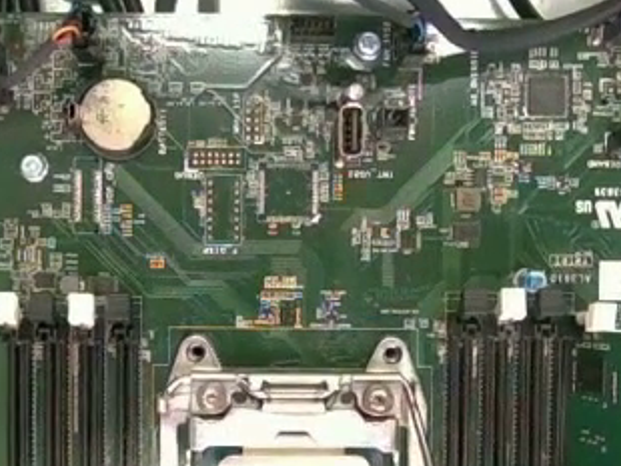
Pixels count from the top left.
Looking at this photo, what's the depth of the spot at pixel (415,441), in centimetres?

22.4

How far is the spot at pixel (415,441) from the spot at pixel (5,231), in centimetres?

13.1

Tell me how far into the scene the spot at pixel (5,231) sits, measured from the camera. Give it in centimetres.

22.2

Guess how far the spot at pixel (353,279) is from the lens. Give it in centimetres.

22.8

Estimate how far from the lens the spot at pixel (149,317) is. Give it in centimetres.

22.3

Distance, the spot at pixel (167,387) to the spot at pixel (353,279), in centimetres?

6.1

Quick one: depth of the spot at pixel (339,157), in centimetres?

23.0

